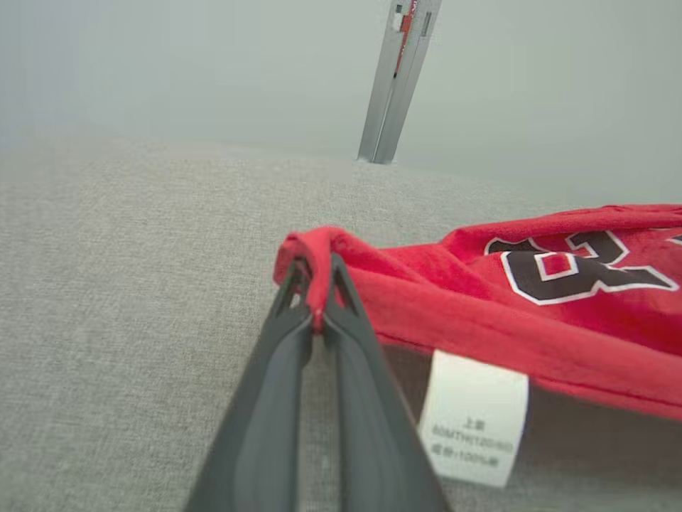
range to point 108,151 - 309 mm
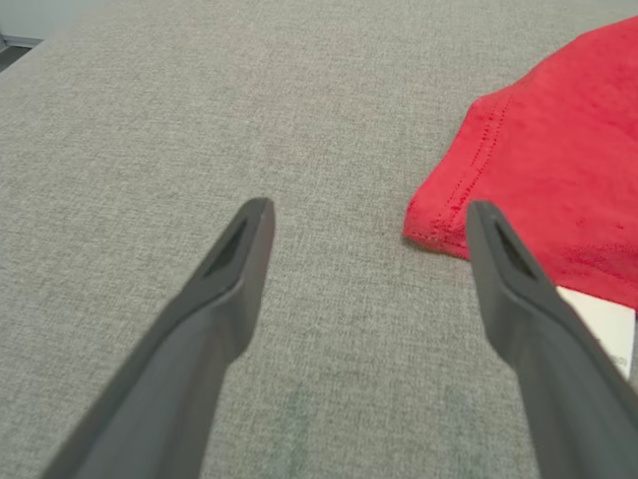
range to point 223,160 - 218 mm
